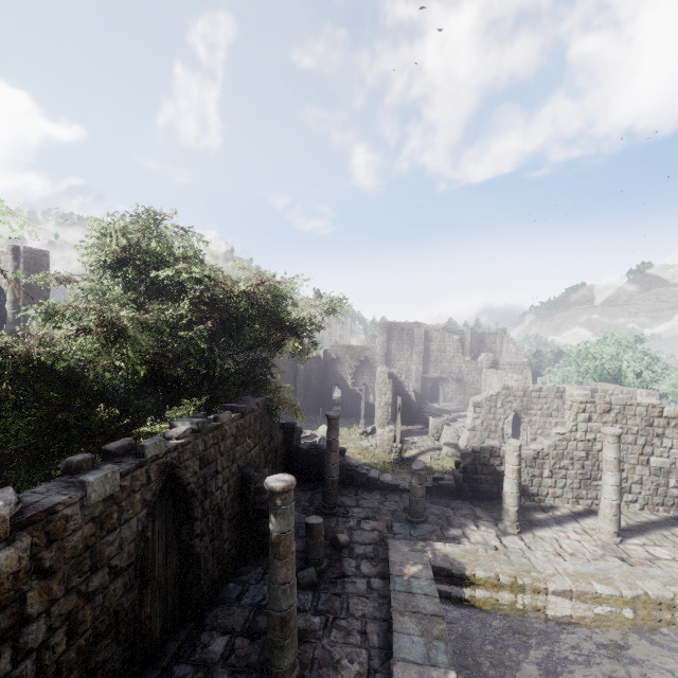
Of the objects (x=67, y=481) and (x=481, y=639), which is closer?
(x=67, y=481)

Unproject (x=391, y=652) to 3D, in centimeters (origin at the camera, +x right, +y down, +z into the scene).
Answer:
(115, 686, 743)

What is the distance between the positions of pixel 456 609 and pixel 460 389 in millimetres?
39348

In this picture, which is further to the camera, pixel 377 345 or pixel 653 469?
pixel 377 345

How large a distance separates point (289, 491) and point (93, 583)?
3.27 metres

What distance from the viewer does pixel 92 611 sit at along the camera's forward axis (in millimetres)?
5238

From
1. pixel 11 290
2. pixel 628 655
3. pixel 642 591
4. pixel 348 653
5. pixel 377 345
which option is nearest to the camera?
pixel 348 653

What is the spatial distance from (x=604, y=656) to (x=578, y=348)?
46512 millimetres

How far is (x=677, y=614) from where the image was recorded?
9.20 meters

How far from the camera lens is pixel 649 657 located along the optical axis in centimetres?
798

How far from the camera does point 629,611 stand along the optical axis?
9.37m

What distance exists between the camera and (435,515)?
1373 cm

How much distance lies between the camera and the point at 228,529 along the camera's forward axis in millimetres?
9828

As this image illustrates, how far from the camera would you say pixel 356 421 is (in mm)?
43344

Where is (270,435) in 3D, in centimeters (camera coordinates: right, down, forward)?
(-270, 384, 1341)

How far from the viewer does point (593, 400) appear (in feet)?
48.6

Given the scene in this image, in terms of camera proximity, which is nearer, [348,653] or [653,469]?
[348,653]

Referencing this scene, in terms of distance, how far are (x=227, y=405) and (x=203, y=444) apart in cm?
248

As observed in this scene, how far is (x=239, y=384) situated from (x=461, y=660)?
11.1 m

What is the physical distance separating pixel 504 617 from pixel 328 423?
778 cm

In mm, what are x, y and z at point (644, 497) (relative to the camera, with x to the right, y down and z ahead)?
(13066, 6771, 14492)

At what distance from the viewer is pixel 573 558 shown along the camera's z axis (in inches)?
442

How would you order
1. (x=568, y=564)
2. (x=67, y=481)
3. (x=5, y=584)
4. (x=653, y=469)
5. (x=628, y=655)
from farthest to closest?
1. (x=653, y=469)
2. (x=568, y=564)
3. (x=628, y=655)
4. (x=67, y=481)
5. (x=5, y=584)
